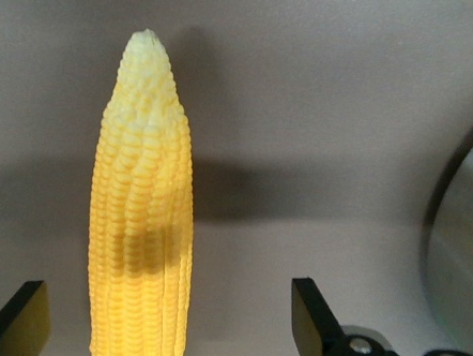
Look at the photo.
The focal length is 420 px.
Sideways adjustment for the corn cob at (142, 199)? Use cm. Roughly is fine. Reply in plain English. Compared with the fingertips, the corn cob at (142, 199) sits off to the side by 1 cm left.
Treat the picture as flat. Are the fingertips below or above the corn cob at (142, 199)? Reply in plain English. In the picture, the fingertips are below the corn cob at (142, 199).
